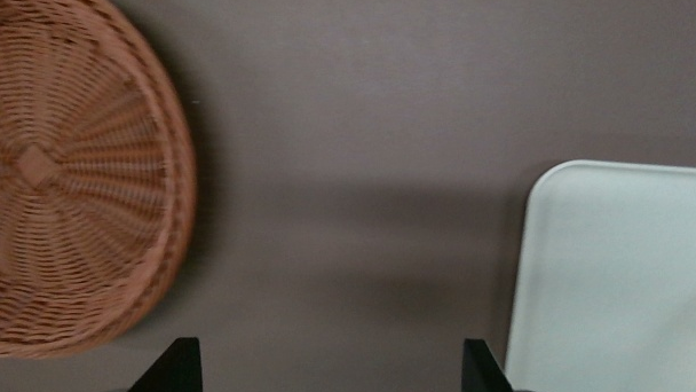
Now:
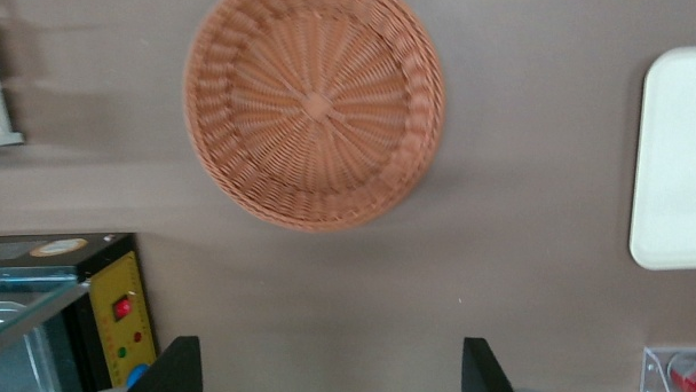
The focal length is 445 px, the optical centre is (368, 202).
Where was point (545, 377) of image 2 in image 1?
out of view
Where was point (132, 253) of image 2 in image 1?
out of view
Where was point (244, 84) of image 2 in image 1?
out of view
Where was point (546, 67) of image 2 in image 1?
[378, 154]
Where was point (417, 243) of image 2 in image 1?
hidden
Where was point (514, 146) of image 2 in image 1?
[327, 265]
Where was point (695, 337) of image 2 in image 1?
out of view
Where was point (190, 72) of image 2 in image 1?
out of view
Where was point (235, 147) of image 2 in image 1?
out of view
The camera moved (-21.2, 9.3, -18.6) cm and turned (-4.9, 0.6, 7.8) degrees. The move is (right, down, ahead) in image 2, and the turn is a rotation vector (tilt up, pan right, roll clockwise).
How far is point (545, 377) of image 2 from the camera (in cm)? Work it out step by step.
Same point in image 1: out of view, so can't triangulate
Depth by eye ≈ 63.0 cm
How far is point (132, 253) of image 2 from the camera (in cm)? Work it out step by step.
Same point in image 1: out of view, so can't triangulate
Depth by eye ≈ 60.6 cm
